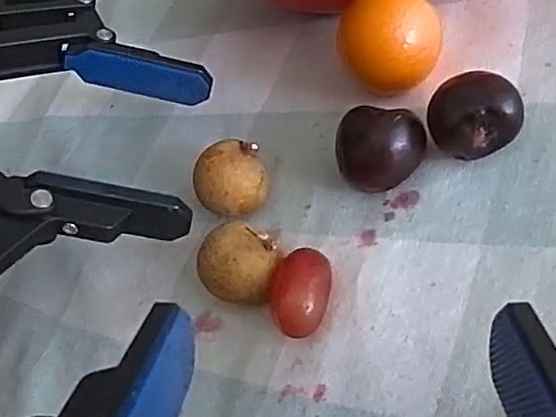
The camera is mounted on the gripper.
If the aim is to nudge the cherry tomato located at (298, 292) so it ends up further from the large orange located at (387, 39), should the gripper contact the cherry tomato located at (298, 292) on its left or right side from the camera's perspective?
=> right
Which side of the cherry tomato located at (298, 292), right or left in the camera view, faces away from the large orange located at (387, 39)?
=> left
